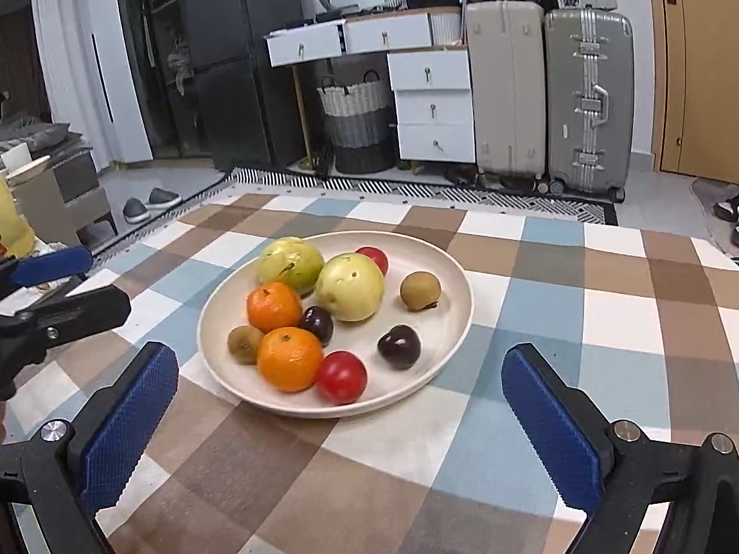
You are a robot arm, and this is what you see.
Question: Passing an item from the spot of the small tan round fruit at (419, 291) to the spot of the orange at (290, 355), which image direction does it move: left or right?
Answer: left

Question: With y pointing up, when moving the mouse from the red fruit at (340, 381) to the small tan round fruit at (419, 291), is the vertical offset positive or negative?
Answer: positive

